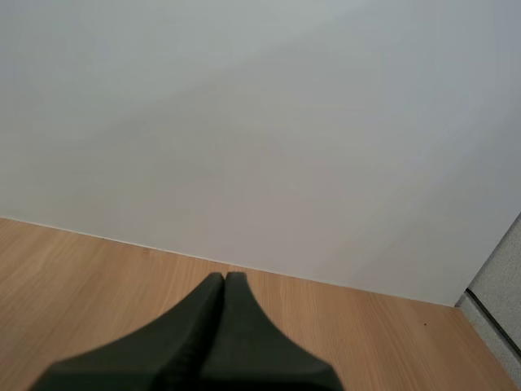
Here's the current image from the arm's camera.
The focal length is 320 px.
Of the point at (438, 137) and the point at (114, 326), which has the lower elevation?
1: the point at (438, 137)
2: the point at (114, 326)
2: the point at (114, 326)
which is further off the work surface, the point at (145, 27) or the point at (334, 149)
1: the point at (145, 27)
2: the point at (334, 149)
1: the point at (145, 27)
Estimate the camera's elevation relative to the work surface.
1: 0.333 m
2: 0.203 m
1: 0.333 m
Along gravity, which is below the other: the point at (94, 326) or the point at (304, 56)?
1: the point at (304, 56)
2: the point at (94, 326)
2: the point at (94, 326)
